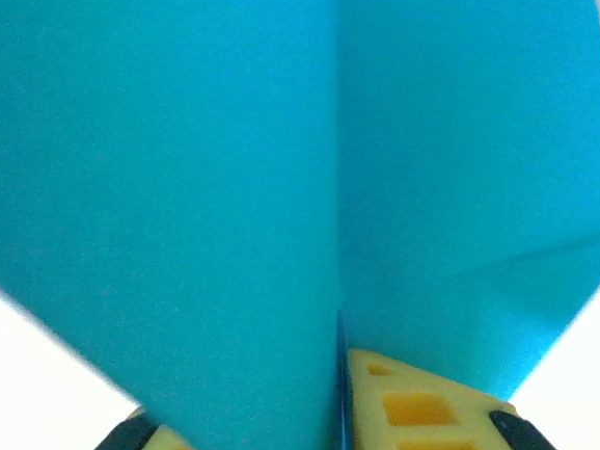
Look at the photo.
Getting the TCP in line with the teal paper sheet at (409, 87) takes 1.5 cm to the right and 6.1 cm up.
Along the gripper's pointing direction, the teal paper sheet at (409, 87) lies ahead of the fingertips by 0.7 cm.
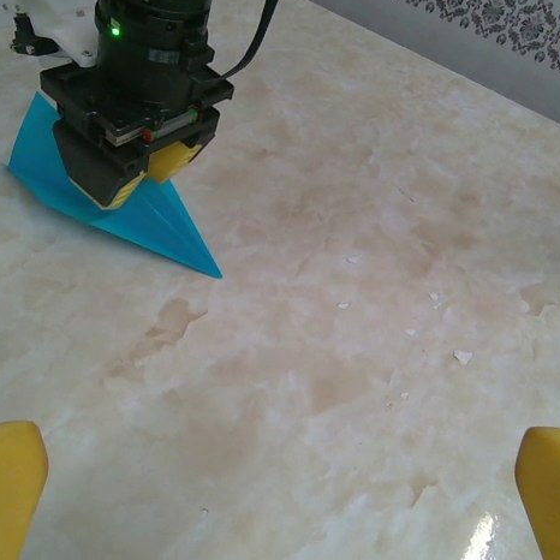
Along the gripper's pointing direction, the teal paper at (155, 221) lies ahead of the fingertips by 26.8 cm.
